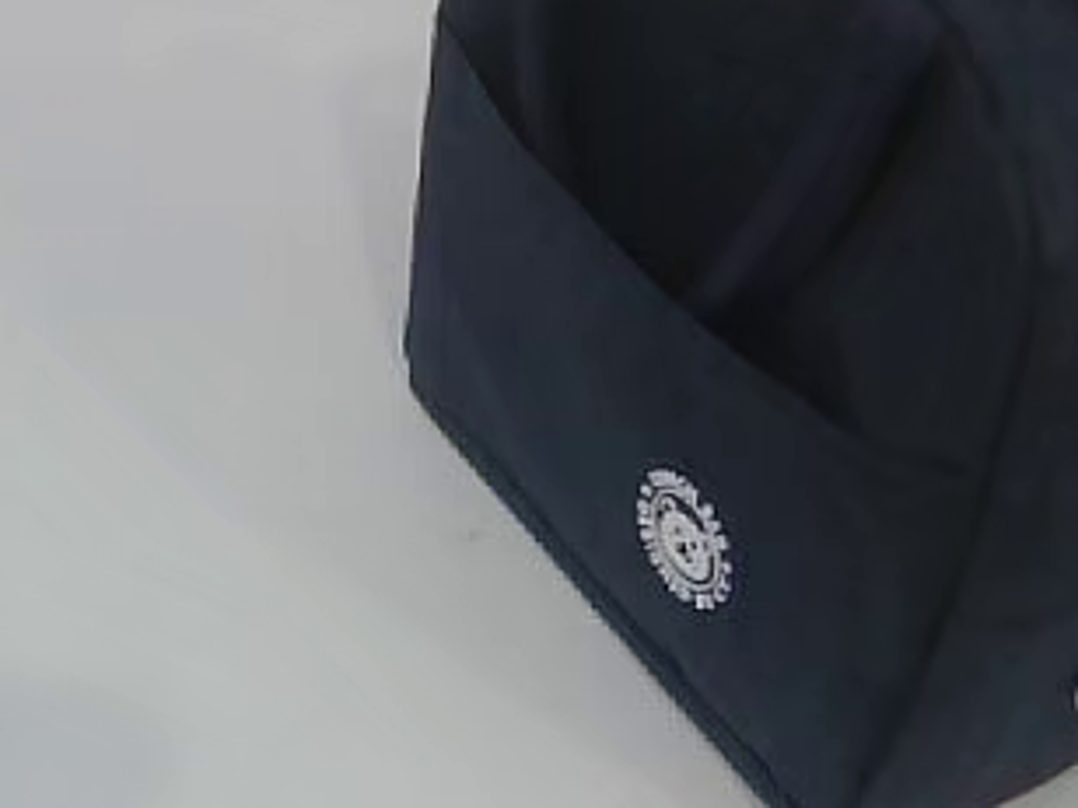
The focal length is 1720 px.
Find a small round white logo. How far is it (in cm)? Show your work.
Pixel: (684, 536)
Endpoints: (652, 474), (716, 602)
Apparent span = √((716 - 652)² + (602 - 474)²) = 143 px
Actual span ≈ 3.2 cm
Depth = focal length · actual span / apparent span = 1720 · 3.2 / 143 = 38.5 cm
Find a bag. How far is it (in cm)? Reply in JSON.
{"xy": [915, 246], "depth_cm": 30.1}
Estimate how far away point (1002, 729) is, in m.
0.368
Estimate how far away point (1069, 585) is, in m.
0.337
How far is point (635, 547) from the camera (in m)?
0.413
